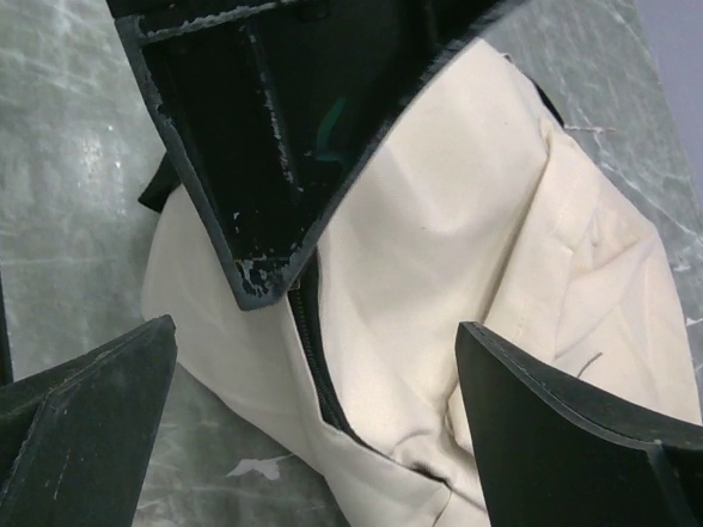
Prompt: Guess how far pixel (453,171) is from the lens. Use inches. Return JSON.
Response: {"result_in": 10.7}

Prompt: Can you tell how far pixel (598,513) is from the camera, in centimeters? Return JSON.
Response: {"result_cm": 7.1}

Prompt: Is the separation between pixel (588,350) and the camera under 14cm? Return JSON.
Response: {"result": false}

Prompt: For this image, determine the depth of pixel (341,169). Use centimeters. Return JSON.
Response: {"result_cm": 13.3}

